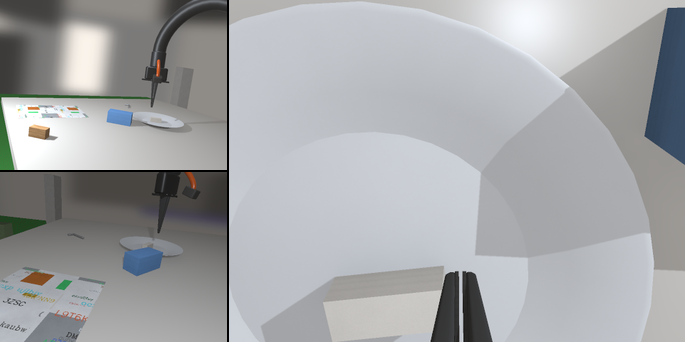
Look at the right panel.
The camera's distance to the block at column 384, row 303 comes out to 8.1 inches.
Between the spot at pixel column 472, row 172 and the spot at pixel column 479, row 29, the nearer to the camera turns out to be the spot at pixel column 479, row 29.
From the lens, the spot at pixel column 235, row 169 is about 8.1 inches away.
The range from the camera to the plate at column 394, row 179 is 8.3 inches.
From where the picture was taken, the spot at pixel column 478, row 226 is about 8.5 inches away.
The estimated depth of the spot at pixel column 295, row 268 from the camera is 8.9 inches.
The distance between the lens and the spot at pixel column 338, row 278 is 8.8 inches.
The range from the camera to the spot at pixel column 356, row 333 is 8.3 inches.
